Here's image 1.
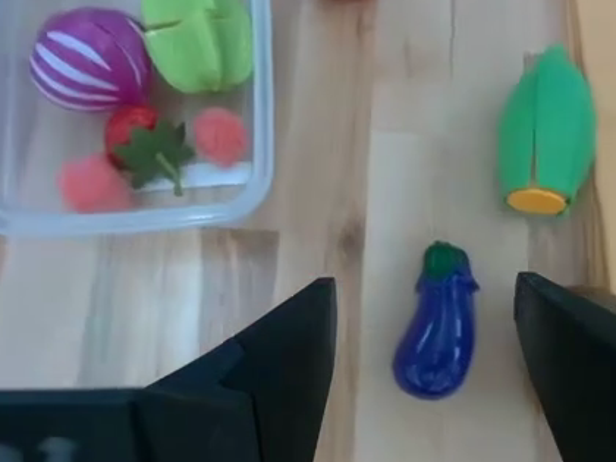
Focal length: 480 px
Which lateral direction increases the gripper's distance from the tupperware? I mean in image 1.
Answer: right
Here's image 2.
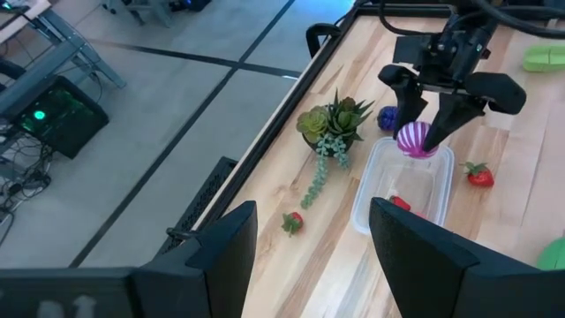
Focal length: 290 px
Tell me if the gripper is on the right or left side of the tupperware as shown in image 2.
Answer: left
